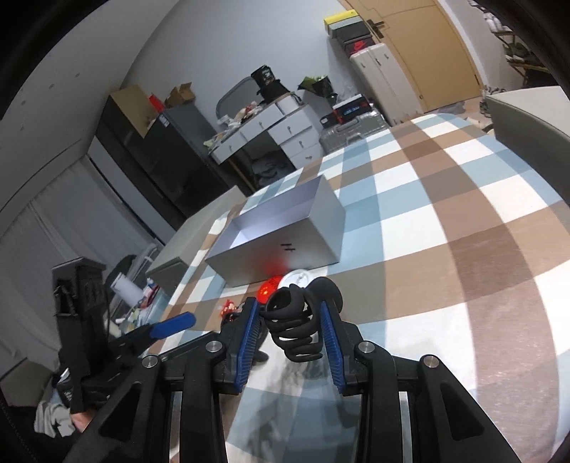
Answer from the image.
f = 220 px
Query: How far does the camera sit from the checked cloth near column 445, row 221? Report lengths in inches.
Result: 6.9 inches
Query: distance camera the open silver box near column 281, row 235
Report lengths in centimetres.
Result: 22.7 centimetres
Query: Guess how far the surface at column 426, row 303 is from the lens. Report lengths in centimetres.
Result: 13.8 centimetres
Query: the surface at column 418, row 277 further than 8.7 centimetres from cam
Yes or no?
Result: yes
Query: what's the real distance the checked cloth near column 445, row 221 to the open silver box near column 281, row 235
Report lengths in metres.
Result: 0.169 metres
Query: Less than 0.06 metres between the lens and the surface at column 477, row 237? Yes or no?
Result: no
